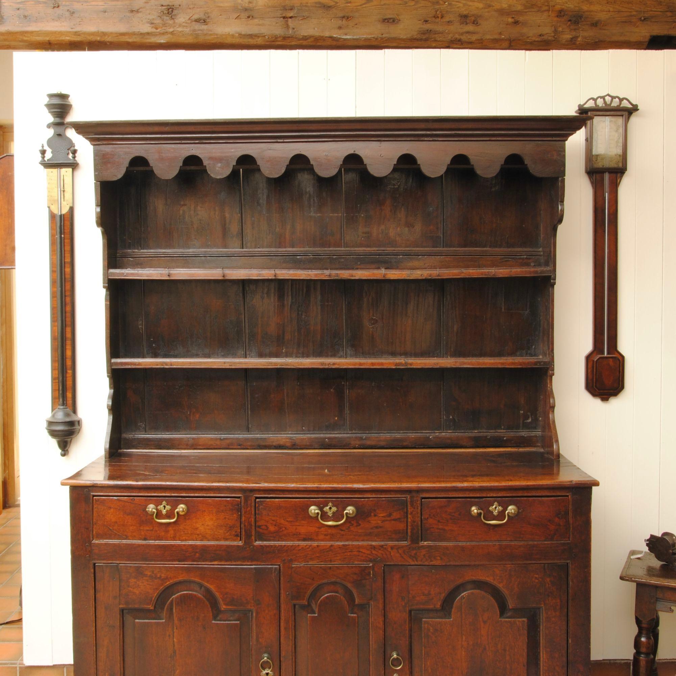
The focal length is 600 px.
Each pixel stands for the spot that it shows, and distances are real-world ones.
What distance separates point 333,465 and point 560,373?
3.49 ft

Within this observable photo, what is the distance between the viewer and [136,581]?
6.75 feet

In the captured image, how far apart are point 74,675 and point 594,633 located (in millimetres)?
2058

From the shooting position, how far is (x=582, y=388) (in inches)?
101

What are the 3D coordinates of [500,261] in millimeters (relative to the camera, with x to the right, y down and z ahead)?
(659, -310, 2422)

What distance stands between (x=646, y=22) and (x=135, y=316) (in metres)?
2.65

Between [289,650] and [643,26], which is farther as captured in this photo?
[643,26]

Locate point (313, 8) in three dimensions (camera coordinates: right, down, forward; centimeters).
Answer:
(-11, -149, 272)

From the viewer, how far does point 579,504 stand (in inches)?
80.4

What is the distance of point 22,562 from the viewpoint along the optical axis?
254cm

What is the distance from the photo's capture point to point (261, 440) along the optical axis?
8.18 ft

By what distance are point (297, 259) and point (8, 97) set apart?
330 centimetres

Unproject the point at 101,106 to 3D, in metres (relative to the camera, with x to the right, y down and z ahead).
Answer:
(-1.00, -0.98, 2.54)

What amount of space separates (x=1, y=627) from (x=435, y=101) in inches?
125

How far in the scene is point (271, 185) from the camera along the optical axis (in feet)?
8.11

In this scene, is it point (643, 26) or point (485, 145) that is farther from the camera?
point (643, 26)

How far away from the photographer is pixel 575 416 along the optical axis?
2.56m

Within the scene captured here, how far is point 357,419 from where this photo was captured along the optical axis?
251cm

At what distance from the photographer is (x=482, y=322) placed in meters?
2.49

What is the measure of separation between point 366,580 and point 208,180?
166 cm

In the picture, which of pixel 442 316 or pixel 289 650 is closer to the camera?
pixel 289 650
